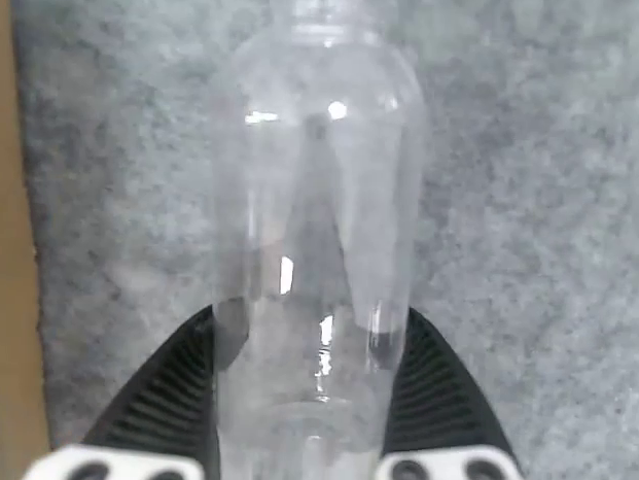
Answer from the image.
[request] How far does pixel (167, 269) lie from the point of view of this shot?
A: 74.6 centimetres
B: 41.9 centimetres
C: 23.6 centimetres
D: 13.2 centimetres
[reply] D
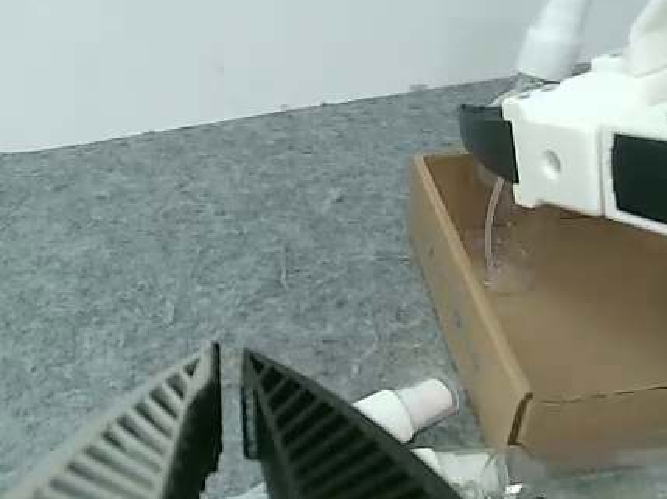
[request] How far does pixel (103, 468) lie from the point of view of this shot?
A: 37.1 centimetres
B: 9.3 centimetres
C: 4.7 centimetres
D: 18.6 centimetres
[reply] B
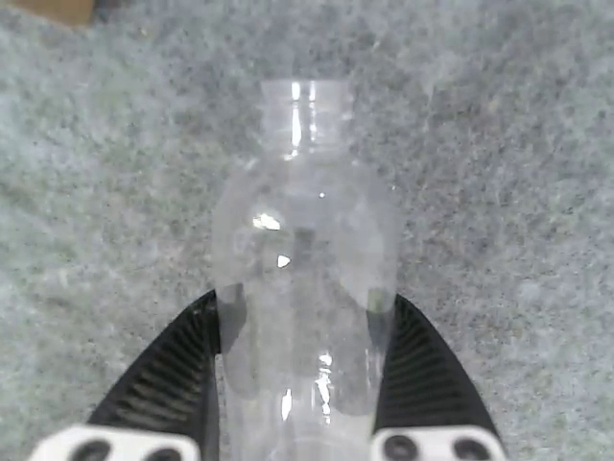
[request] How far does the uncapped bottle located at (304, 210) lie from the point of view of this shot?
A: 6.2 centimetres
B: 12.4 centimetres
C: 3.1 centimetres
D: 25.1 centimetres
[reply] B
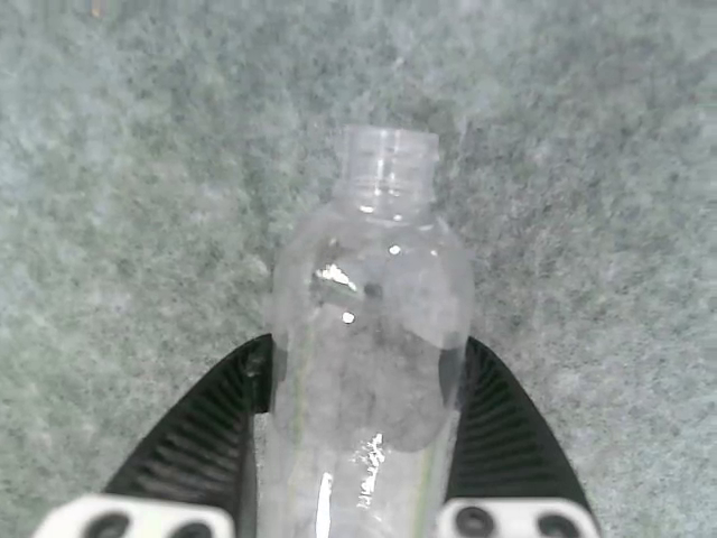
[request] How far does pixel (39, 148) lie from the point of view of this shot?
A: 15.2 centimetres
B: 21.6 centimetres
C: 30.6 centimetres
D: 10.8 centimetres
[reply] D
